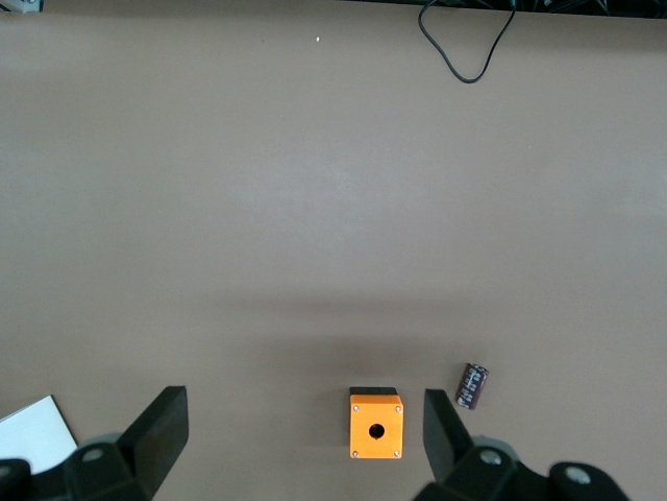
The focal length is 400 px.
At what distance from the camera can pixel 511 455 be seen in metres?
0.111

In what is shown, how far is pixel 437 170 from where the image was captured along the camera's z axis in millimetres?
599

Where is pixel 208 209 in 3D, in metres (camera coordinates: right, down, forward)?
(-0.188, -0.063, 0.597)

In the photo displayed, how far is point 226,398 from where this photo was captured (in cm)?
61.0

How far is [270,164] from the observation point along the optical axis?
1.954ft

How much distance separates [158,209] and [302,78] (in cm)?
28.7

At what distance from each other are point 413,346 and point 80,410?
51.5cm

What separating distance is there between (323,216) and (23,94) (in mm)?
474

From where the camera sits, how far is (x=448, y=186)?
601 mm

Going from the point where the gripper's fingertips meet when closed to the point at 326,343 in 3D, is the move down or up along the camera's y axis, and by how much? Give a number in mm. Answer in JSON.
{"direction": "down", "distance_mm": 78}

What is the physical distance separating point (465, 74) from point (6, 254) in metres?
0.732

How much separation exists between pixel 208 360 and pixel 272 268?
169 millimetres

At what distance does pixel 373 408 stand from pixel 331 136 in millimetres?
393

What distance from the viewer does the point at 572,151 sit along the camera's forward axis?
0.601 meters

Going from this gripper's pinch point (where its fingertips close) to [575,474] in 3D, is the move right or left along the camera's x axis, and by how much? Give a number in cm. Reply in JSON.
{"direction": "right", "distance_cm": 6.8}

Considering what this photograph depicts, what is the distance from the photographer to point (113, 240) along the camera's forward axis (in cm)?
59.7

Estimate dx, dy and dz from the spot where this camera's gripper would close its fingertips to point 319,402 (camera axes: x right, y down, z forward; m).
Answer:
(-0.015, 0.169, 0.449)

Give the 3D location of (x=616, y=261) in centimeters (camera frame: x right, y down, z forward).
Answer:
(42.7, 1.4, 60.9)

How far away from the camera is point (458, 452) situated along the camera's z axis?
113mm

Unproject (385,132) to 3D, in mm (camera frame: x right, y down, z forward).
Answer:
(72, -177, 596)

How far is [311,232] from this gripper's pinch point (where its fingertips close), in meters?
0.447

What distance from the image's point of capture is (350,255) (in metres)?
0.603
